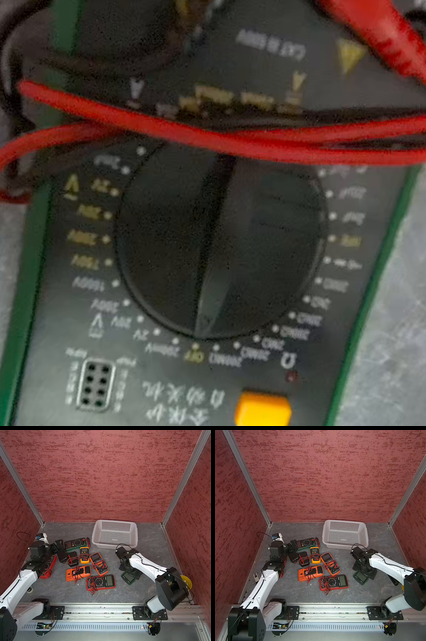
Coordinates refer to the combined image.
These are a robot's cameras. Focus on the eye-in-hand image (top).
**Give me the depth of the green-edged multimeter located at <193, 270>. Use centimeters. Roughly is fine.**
10 centimeters.

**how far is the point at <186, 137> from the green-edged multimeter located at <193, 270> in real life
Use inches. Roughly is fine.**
1 inch.

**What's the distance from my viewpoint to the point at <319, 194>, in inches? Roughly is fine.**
4 inches.

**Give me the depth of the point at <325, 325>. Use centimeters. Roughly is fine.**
12 centimeters.

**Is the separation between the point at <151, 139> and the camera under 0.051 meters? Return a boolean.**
False

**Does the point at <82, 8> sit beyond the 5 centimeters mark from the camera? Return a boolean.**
True

